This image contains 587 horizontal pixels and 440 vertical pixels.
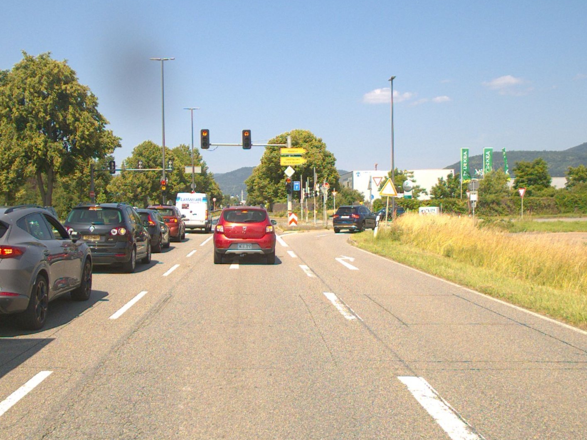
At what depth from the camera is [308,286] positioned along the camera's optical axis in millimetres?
13154

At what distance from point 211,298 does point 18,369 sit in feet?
17.6

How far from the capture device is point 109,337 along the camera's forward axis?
778 cm

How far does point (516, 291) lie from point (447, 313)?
2.73 m

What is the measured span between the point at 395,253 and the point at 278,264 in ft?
16.5

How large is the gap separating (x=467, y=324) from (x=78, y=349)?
505 centimetres

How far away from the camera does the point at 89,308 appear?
395 inches

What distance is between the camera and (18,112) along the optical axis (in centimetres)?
6389

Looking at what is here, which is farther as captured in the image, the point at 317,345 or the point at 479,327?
the point at 479,327

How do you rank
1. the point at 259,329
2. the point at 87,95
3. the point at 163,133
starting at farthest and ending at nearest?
1. the point at 87,95
2. the point at 163,133
3. the point at 259,329

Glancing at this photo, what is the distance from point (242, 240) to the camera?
58.9 ft

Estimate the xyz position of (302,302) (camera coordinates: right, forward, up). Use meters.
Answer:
(0.15, 11.18, -1.30)

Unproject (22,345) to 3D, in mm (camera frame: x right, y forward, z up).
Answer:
(-3030, 7376, -1342)

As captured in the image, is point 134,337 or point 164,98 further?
point 164,98

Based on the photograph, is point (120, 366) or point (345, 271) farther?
point (345, 271)

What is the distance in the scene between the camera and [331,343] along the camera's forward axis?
7.77 m

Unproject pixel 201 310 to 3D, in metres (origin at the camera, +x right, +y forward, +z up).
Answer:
(-1.39, 10.05, -1.30)

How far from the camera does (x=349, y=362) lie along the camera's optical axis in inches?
264

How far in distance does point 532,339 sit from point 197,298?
5.53 m

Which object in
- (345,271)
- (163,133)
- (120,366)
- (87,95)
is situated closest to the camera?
(120,366)

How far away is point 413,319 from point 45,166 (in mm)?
65914

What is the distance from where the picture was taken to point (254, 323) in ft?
29.8

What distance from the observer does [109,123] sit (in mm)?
71615
